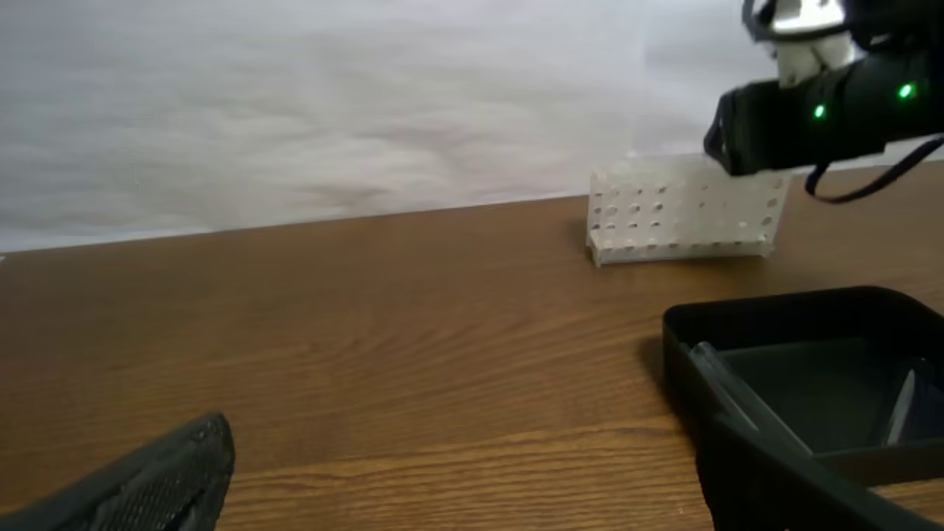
Q: lateral offset of the white rack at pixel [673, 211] from the end effector's fingertips. (in millimetres)
Right 182 mm
